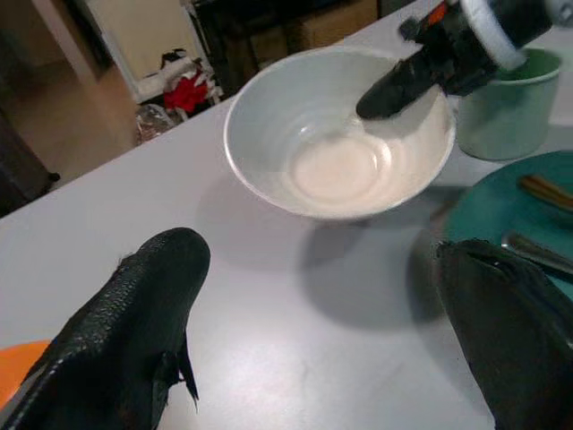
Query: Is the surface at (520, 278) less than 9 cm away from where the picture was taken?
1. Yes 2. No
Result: 1
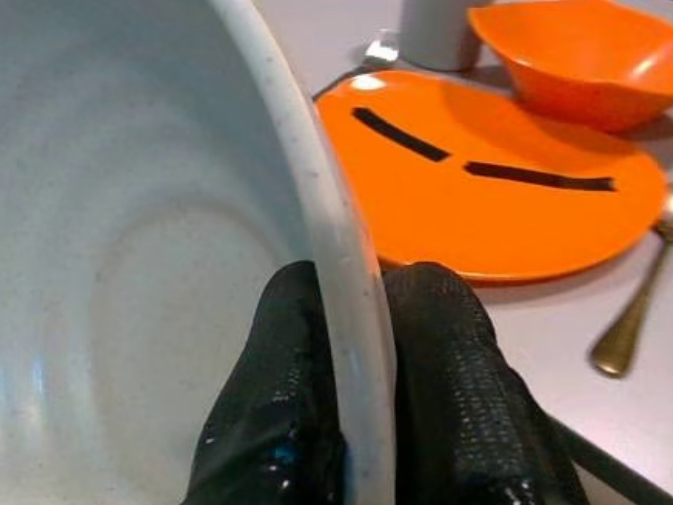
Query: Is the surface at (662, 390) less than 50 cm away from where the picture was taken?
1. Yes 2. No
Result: 1
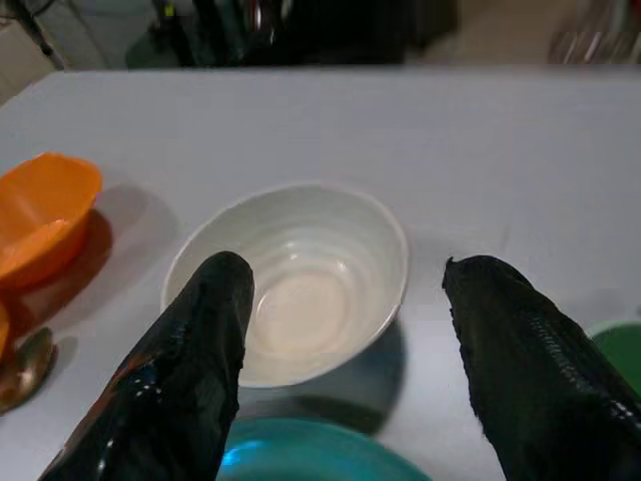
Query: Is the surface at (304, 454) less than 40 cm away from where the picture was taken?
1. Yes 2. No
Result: 1
